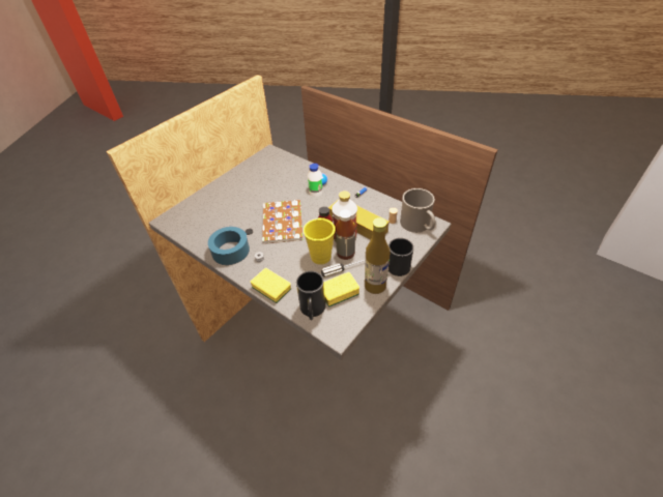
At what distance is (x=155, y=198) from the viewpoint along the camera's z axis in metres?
1.29

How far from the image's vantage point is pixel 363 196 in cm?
135.9

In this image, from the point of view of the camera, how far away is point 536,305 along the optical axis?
1891mm

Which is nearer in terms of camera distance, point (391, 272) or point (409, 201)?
point (391, 272)

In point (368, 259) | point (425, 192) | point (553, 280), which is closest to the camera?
point (368, 259)

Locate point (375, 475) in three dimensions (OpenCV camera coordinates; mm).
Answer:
(154, 795, 1427)

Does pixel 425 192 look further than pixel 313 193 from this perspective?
No

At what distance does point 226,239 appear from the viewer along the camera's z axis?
1219mm

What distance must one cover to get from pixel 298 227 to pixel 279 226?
61 mm

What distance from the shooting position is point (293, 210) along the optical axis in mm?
1299

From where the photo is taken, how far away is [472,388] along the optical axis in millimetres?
1630

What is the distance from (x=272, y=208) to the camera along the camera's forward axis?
4.298 feet

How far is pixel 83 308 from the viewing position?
1.97 meters

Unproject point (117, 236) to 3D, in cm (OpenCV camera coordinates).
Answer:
(-121.2, -6.8, 231.3)

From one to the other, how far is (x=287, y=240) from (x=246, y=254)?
12.9 cm

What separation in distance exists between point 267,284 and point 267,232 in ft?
0.70

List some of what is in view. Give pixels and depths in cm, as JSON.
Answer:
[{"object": "bottle", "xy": [377, 259], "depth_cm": 97.8}, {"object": "book", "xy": [282, 222], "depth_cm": 126.4}, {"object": "sponge", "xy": [340, 289], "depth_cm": 105.2}]

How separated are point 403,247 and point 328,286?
0.777 feet
